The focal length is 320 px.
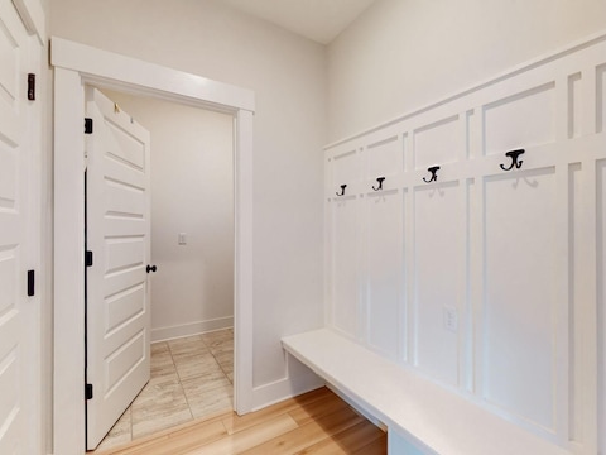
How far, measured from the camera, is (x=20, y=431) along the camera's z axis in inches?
52.5

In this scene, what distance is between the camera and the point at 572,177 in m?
1.02

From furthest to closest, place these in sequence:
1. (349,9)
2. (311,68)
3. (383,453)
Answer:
1. (311,68)
2. (349,9)
3. (383,453)

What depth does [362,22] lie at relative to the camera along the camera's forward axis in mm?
2083

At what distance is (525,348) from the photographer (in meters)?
1.15

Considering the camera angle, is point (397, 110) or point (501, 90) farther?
point (397, 110)

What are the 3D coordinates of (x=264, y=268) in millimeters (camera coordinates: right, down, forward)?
(-258, 289, 2262)

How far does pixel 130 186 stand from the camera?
90.8 inches

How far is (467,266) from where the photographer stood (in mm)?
1373

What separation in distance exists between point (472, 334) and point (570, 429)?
0.44 m

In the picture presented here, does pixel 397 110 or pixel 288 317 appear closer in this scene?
pixel 397 110

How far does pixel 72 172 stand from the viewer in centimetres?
173

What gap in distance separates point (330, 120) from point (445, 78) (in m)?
1.07

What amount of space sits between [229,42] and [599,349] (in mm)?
2498

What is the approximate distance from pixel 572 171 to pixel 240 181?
1791 millimetres

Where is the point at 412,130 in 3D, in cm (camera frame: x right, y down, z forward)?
(61, -53, 168)

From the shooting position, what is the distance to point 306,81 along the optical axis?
2419 mm

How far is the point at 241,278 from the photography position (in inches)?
85.7

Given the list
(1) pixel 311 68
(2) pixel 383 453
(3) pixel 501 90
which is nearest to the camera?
(3) pixel 501 90

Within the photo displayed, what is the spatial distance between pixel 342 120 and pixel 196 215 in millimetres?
2246

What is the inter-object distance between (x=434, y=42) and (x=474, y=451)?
1.83 m

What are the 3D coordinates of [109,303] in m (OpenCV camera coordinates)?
(-1.15, 0.46, 2.03)
